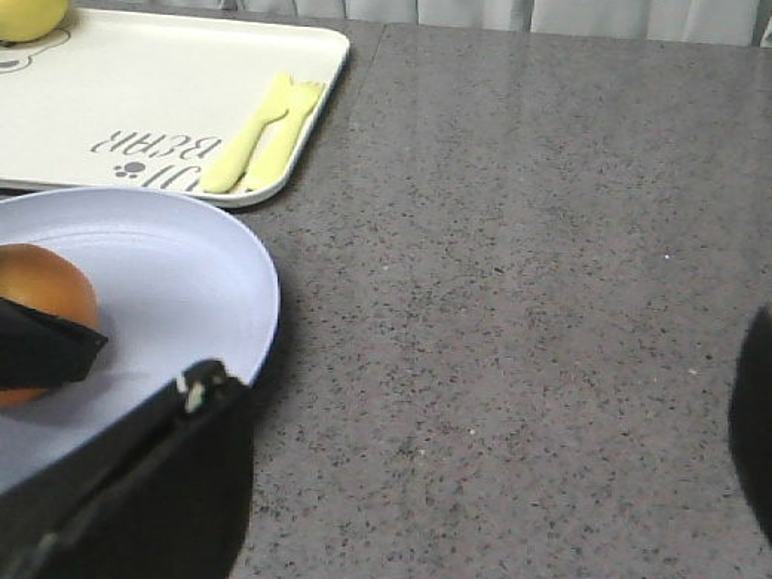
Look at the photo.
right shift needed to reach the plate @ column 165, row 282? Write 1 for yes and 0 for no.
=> 0
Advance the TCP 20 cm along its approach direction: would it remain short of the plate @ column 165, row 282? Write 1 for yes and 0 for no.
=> 1
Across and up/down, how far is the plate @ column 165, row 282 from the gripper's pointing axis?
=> 17.5 cm to the left, 11.3 cm down
